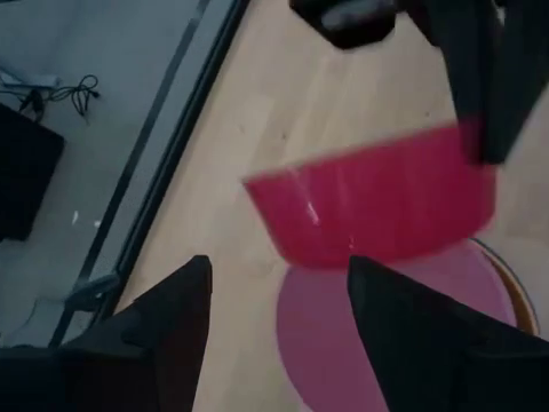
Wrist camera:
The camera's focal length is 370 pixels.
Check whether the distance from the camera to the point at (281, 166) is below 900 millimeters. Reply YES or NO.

YES

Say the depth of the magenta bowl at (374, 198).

Looks like 123 millimeters.

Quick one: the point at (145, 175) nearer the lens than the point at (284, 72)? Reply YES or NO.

NO

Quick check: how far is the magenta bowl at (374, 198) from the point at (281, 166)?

Close to 367 millimeters.

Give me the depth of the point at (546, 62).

Maybe 129 millimeters.

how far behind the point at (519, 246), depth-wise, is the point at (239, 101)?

Roughly 198 millimeters.

